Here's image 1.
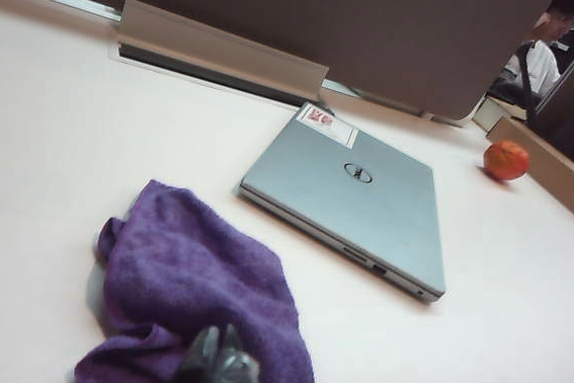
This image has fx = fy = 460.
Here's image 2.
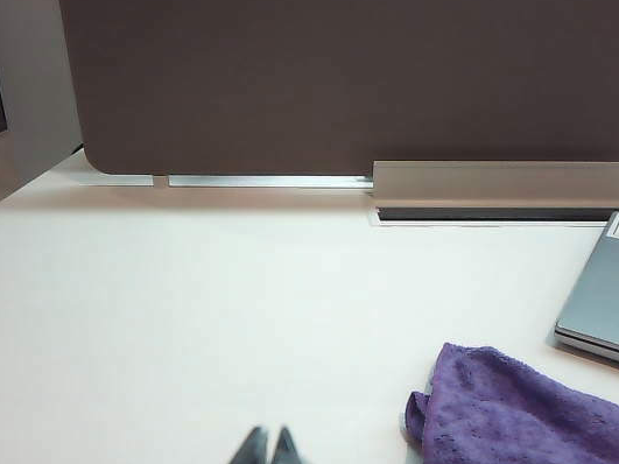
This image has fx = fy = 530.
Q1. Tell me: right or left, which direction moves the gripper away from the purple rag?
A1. left

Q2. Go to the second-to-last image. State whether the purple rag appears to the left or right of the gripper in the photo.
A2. left

